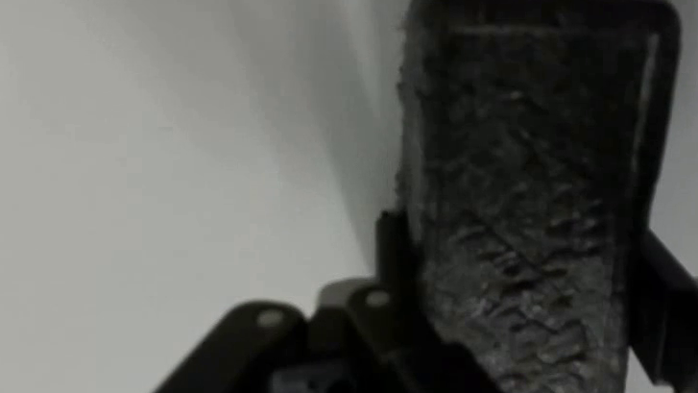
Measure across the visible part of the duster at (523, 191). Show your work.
Actual span ≈ 5.0 cm
Endpoints: (398, 174), (649, 209)
Span in pixels = √((649 − 398)² + (209 − 174)²) = 253 px
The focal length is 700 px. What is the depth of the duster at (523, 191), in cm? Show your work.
Distance = focal length × actual span ÷ span in pixels = 700 × 5.0 ÷ 253 = 13.8 cm
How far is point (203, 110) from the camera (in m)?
0.155
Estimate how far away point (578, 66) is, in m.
0.128
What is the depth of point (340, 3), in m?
0.149
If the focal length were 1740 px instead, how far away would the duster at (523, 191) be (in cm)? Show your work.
Distance = focal length × actual span ÷ span in pixels = 1740 × 5.0 ÷ 253 = 34.4 cm
